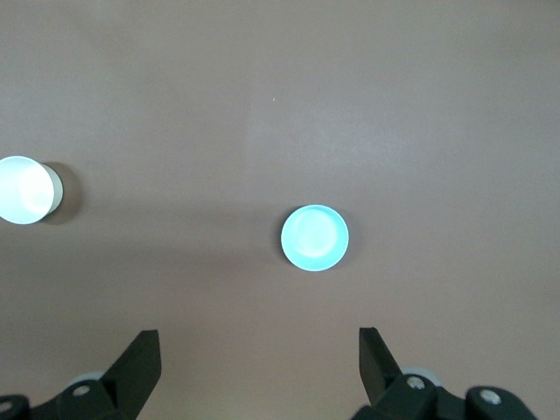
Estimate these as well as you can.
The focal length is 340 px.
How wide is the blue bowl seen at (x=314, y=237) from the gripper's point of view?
About 12.3 cm, judging by the image.
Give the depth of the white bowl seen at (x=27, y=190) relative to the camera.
I'd say 61.4 cm.
